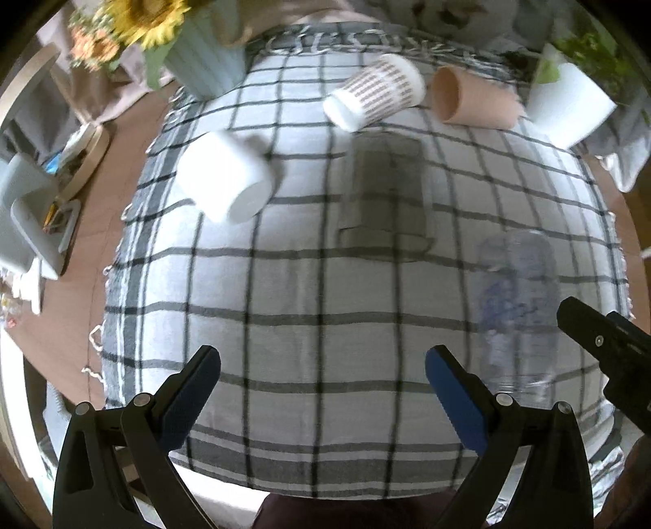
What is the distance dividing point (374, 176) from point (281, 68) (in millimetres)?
265

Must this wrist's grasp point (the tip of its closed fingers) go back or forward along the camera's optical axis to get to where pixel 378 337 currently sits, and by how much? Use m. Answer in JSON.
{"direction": "forward", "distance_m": 0.051}

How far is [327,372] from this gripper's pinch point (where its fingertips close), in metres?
0.06

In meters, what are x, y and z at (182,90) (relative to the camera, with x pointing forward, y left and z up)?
(0.292, 0.242, 0.321)

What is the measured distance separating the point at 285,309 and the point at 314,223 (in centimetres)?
7.6

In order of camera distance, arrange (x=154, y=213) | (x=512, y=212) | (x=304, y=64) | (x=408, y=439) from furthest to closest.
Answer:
(x=304, y=64) → (x=154, y=213) → (x=512, y=212) → (x=408, y=439)

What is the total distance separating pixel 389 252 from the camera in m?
0.20

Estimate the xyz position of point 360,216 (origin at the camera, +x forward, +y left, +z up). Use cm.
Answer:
(20.8, -3.3, 5.1)

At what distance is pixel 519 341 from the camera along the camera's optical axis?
168mm

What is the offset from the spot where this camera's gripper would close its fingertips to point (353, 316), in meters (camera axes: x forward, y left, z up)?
(0.057, -0.024, 0.004)

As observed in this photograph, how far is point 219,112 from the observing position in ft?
0.87

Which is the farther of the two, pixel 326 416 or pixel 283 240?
pixel 283 240

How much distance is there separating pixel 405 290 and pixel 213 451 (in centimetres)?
21.6

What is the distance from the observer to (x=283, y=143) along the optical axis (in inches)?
9.34

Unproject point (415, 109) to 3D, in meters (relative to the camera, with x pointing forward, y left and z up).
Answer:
(0.243, -0.114, 0.205)

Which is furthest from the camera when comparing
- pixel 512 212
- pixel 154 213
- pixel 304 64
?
pixel 304 64

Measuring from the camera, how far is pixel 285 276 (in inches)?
7.84

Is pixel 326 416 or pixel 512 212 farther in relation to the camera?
pixel 512 212

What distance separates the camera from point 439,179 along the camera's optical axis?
0.21m

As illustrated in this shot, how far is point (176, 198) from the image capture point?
0.23 meters

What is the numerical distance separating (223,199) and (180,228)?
87mm

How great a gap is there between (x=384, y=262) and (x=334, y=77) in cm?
27.8

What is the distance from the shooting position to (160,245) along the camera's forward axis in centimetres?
21.7

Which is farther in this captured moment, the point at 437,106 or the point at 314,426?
the point at 437,106

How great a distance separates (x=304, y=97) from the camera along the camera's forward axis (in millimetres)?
259

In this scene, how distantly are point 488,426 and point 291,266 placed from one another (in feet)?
0.57

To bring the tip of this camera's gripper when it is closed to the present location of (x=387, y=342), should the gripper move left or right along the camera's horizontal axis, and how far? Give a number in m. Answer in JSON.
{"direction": "right", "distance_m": 0.049}
